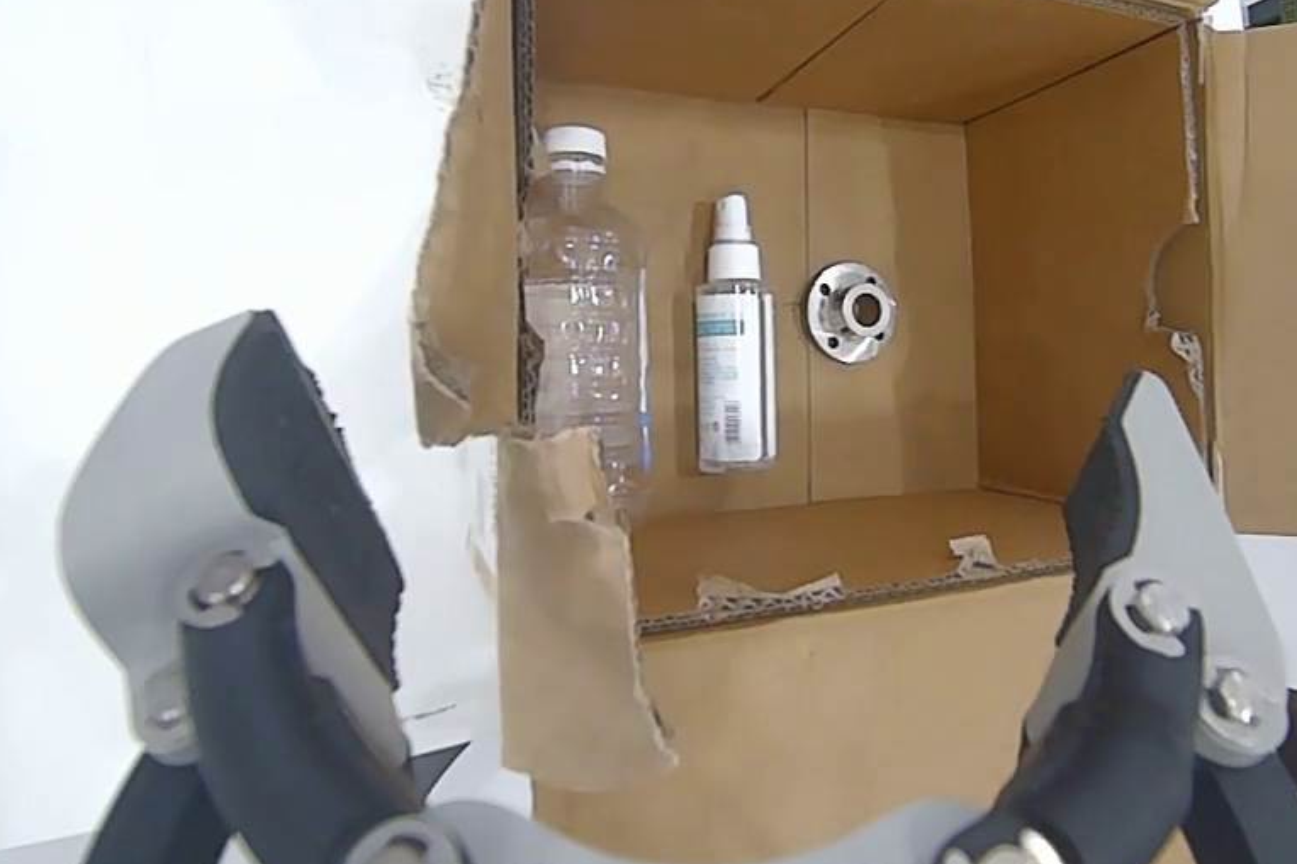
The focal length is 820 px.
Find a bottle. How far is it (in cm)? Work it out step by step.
Position in the image: (737, 404)
Edges: (730, 194), (738, 469)
Apparent size = sqrt((738 - 730)^2 + (469 - 194)^2) = 275 px
True size ≈ 13.8 cm
Distance from the camera = focal length * true size / apparent size = 820 * 13.8 / 275 = 41.1 cm
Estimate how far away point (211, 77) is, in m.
0.351
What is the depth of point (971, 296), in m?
0.499
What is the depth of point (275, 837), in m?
0.064
